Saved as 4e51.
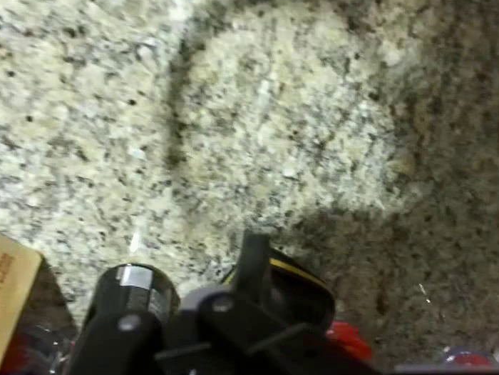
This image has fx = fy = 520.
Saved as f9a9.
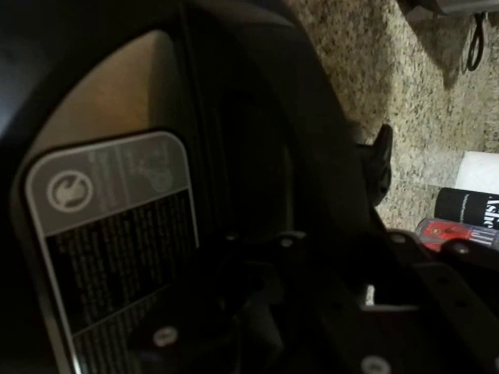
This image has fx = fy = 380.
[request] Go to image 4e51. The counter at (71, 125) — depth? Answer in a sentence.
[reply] I'd say 408 millimetres.
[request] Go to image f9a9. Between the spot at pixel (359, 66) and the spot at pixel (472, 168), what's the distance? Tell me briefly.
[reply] Roughly 452 millimetres in a straight line.
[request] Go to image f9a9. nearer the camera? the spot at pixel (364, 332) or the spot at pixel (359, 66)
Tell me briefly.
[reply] Closer: the spot at pixel (364, 332)
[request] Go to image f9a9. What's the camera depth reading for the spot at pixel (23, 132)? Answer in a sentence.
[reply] It's 112 millimetres away.
